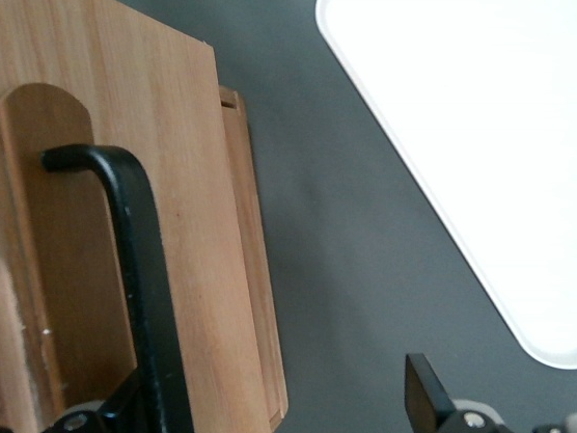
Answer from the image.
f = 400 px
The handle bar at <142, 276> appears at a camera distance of 11.4 centimetres.
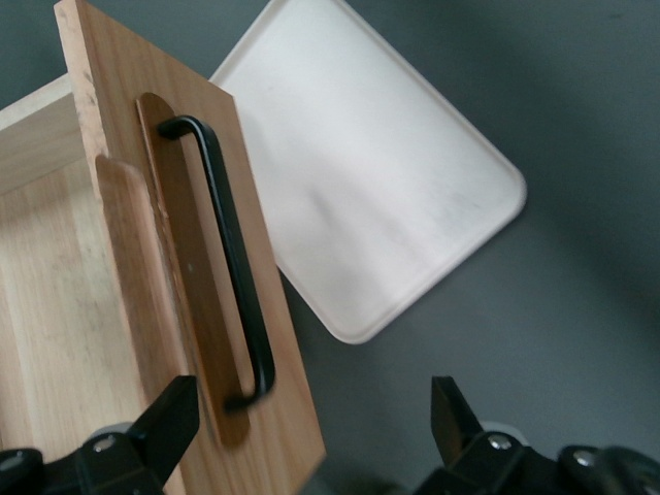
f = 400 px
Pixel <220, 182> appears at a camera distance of 20.8 centimetres.
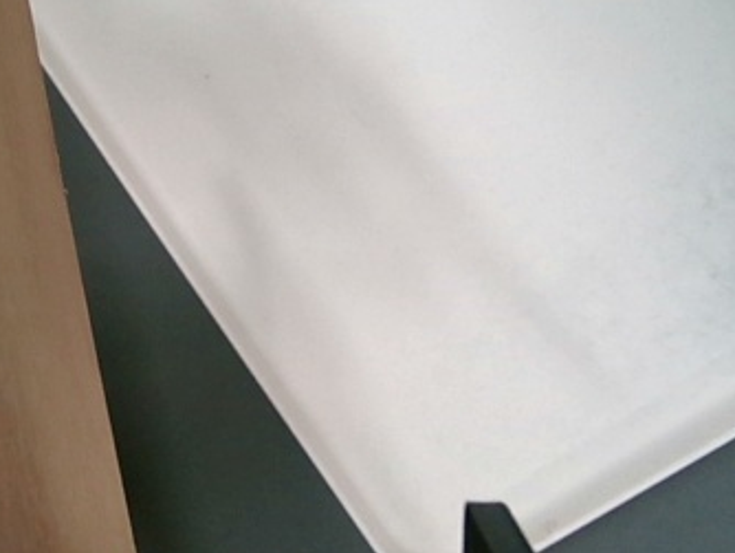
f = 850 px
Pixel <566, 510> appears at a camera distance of 36.5 centimetres.
